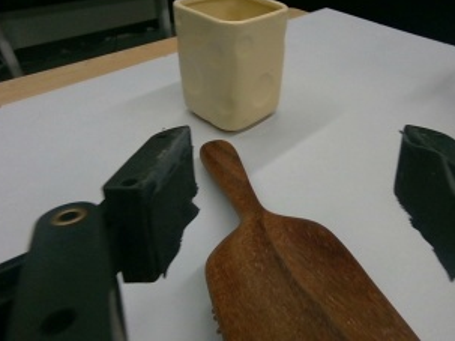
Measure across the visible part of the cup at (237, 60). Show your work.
True size ≈ 9.8 cm
Opposite edges: (179, 64), (282, 57)
Apparent size = √((282 − 179)² + (64 − 57)²) = 103 px
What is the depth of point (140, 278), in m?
0.079
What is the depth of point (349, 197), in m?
0.275
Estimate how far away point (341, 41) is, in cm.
56.0
